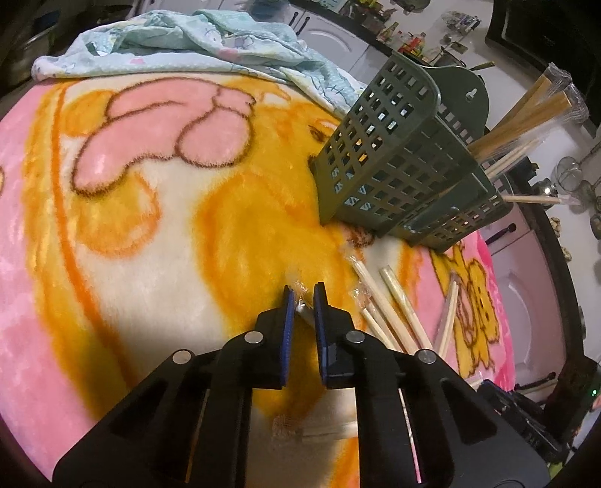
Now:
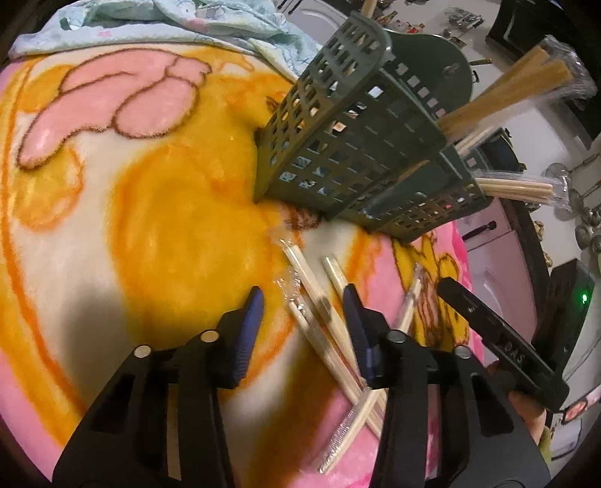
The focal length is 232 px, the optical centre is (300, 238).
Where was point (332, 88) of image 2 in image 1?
[391, 127]
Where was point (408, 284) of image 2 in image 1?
[446, 289]
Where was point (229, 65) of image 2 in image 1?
[268, 95]
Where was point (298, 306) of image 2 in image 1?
[370, 312]
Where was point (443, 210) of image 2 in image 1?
[472, 220]
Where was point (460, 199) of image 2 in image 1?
[486, 209]
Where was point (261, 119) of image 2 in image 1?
[310, 147]
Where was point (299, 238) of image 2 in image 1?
[361, 254]
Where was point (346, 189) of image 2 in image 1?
[397, 208]
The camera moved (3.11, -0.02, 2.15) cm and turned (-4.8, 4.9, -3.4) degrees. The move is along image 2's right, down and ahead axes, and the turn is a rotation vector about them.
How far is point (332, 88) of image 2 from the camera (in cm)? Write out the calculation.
Same point in image 1: (391, 127)
Lens distortion: too large to triangulate
Depth by eye ~ 9.4 cm
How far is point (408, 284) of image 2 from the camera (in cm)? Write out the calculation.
Same point in image 1: (446, 289)
Lens distortion: too large to triangulate
Depth by eye ~ 21.0 cm
